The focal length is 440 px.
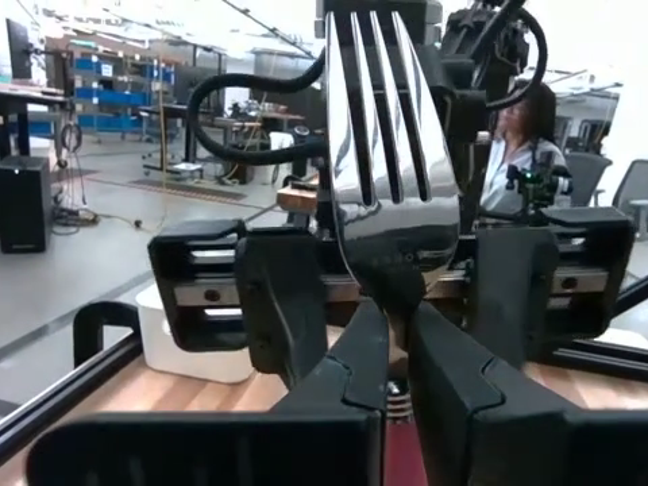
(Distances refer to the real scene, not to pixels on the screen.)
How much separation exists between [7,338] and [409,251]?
255.0 centimetres

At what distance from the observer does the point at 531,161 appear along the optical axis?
1710mm

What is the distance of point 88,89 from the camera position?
513.3 centimetres

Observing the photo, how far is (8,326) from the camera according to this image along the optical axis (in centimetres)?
223.4

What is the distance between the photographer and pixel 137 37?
4920mm

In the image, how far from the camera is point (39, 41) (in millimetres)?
4397

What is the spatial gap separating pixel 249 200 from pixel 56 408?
15.558 ft

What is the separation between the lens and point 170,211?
4.38 m

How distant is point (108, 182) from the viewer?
512.2 cm

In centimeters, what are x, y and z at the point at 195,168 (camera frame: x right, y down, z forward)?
(-162.2, -94.9, 570.3)

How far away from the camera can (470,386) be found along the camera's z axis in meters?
0.06

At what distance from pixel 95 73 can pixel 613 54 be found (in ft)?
18.86

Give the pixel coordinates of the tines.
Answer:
(377, 122)

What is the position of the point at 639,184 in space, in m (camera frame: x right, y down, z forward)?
(2.689, -0.502, 3.501)

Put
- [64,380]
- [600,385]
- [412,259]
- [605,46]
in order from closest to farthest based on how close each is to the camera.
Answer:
[412,259] < [64,380] < [600,385] < [605,46]

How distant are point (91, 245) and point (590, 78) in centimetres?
521.8

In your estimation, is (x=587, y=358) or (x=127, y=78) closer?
(x=587, y=358)

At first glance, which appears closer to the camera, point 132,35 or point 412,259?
point 412,259
